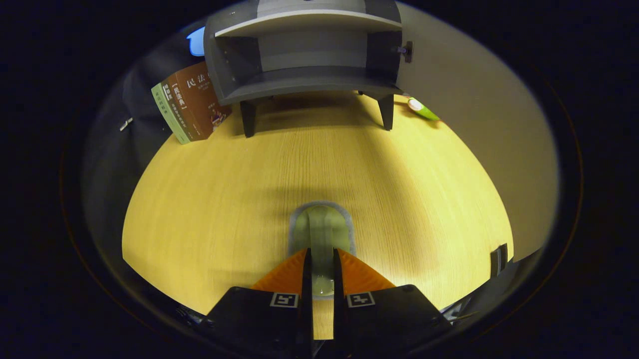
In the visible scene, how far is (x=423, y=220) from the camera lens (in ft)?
0.729

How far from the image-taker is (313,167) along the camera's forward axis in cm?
28.4

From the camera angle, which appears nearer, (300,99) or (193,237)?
(193,237)

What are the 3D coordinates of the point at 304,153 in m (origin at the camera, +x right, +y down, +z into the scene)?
(-0.036, -0.070, 0.304)

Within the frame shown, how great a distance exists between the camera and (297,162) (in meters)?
0.290

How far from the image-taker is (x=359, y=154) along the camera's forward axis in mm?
301

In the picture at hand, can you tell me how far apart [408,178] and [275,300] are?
0.286 m

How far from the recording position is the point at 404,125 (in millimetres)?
368

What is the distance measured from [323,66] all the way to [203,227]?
621 mm

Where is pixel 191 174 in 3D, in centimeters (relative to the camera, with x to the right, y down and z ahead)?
(-30.0, -2.9, 28.3)

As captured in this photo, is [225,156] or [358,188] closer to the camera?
[358,188]

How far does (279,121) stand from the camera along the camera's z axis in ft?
1.225

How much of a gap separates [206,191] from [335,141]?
0.281 metres

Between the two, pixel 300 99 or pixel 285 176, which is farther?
pixel 300 99

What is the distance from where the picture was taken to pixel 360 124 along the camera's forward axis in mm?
359

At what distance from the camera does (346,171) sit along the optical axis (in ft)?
0.911

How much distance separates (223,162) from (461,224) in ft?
1.605
